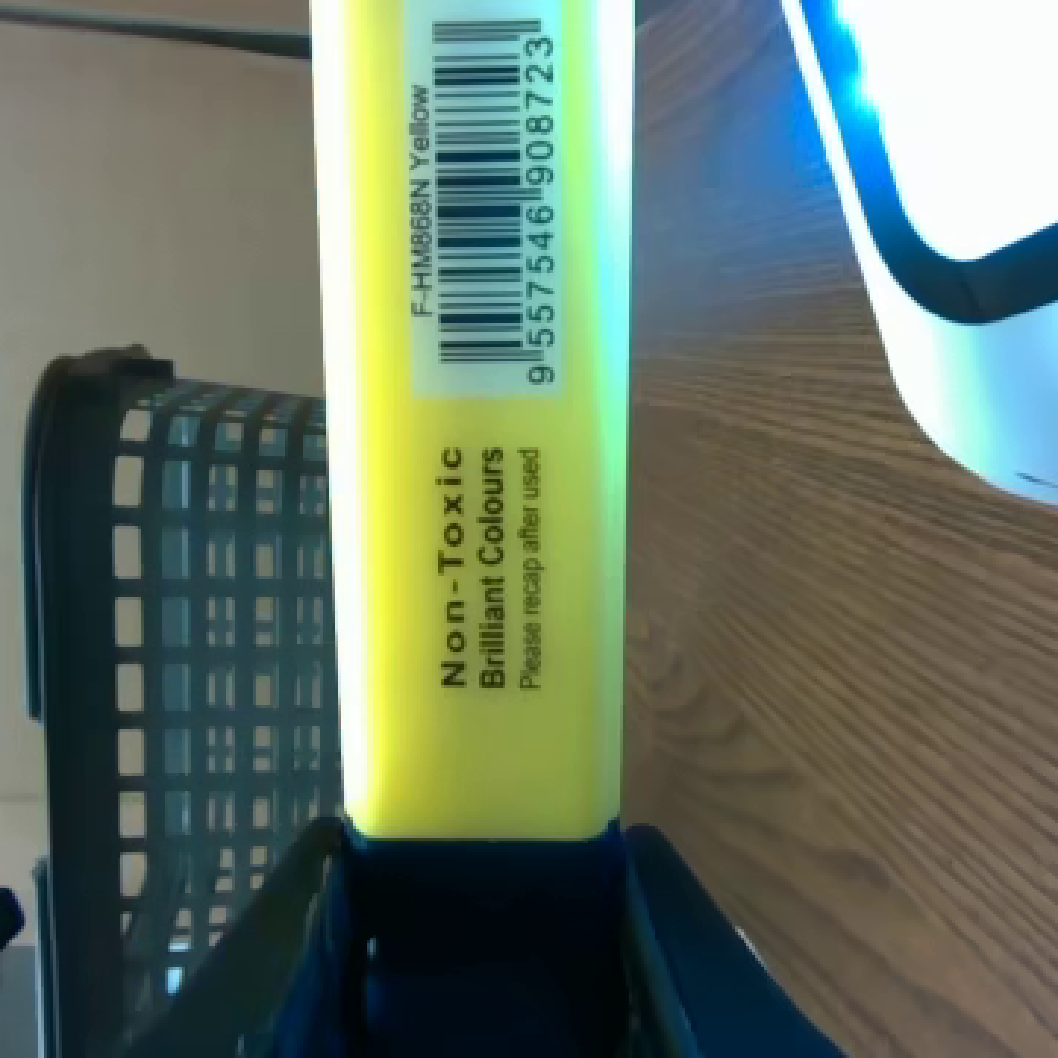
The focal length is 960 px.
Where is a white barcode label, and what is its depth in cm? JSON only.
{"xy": [480, 310], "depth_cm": 7.7}
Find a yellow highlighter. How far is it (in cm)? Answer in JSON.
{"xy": [471, 92], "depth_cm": 7.4}
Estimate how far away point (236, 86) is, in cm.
77.5
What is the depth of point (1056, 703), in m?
0.17
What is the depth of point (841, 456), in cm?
25.0
